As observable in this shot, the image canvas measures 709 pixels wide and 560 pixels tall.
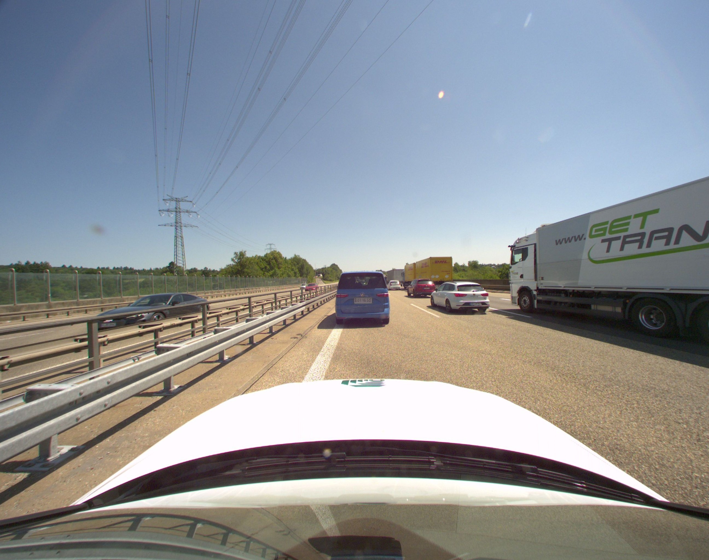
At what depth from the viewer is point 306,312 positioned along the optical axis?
12449mm

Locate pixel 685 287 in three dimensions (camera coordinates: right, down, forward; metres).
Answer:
(7.44, 0.20, 6.06)

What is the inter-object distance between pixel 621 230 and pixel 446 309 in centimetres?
675

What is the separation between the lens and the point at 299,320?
32.6 ft

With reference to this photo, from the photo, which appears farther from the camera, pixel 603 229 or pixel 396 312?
pixel 396 312

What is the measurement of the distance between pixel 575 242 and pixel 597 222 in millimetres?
989

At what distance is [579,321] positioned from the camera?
9.14m

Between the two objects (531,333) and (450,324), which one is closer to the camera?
(531,333)

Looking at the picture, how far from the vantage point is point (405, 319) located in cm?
1019

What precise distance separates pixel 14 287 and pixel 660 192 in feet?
111

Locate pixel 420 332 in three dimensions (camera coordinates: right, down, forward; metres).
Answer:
(1.75, 1.53, 7.56)

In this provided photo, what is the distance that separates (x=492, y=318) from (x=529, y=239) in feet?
14.5

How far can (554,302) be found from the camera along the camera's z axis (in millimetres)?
10556

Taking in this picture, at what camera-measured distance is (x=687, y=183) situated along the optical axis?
5980 mm

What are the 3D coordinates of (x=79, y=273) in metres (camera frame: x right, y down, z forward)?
(-23.96, -0.40, 22.67)

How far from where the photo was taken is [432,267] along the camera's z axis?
29.7 meters

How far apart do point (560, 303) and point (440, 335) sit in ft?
20.7

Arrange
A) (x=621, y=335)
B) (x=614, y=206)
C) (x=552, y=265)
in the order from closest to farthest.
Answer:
(x=621, y=335) → (x=614, y=206) → (x=552, y=265)

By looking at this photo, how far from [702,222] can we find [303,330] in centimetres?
972

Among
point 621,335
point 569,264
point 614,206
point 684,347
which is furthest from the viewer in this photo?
point 569,264

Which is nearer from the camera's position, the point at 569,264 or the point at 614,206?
the point at 614,206

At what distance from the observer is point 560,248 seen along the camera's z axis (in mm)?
9789

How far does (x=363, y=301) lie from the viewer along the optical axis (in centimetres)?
893
